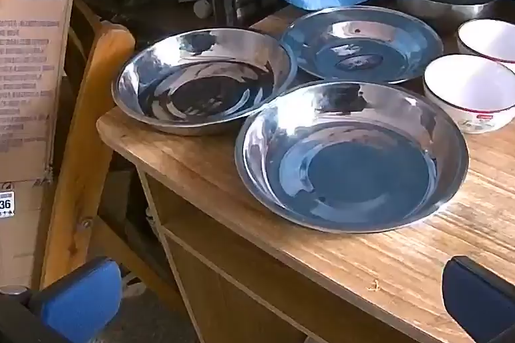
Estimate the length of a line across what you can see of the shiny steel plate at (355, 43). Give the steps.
True size ≈ 15.8 cm
Opposite edges: (282, 38), (442, 49)
Size in pixels = sqrt((442 - 282)^2 + (49 - 38)^2) = 160 px
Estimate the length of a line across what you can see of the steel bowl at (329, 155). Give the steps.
True size ≈ 16.2 cm
Opposite edges: (235, 157), (468, 157)
Size in pixels = 468 - 235 = 233 px
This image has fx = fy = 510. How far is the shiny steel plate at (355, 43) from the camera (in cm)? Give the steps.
Distance = focal length * true size / size in pixels = 510 * 15.8 / 160 = 50.4 cm
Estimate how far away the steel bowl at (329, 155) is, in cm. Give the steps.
Distance = focal length * true size / size in pixels = 510 * 16.2 / 233 = 35.5 cm
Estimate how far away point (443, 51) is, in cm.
45.9
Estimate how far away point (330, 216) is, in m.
0.335
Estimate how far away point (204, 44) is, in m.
0.490
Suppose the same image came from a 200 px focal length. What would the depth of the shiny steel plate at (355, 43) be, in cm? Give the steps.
Distance = focal length * true size / size in pixels = 200 * 15.8 / 160 = 19.8 cm
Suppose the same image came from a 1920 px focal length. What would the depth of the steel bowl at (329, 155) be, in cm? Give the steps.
Distance = focal length * true size / size in pixels = 1920 * 16.2 / 233 = 133.5 cm
